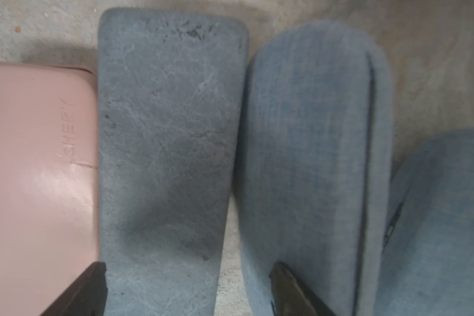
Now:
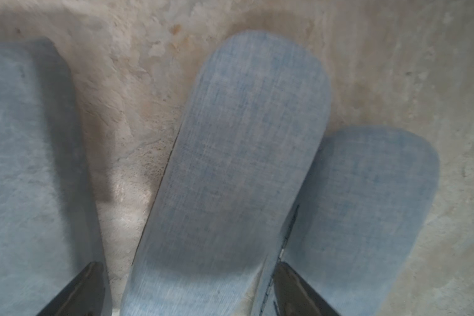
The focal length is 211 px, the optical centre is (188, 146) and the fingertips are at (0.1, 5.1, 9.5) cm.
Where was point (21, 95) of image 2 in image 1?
[232, 63]
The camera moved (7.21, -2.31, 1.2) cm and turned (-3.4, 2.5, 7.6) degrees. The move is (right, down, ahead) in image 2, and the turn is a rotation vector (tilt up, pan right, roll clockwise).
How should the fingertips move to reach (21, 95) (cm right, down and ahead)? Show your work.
Same point in image 1: (232, 63)
Lens distortion: small
Corrected for the turn = (232, 63) rotated by (3.4, -2.5, -7.6) degrees = (211, 44)
Shift in x = 211 - 21 = 190 px
Pixels from centre = 211 - 188 = 23 px
Depth = (focal length * move right - pixels from centre * move ahead) / shift = (211 * 7.21 - 23 * 1.2) / 190 = (1521.31 - 27.6) / 190 = 1493.71 / 190 = 7.9 cm
Right of the camera = (x - centre x) * depth / focal length = (21 - 188) * 7.9 / 211 = -6.3 cm
Down from the camera = (y - centre y) * depth / focal length = (95 - 146) * 7.9 / 211 = -1.9 cm
Offset = (right, down, depth) - fingertips = (-6.3, -1.9, 7.9) - (0.1, 5.1, 9.5) = (-6.4, -7.0, -1.6) cm
Would closing now pinch that exact spot? no
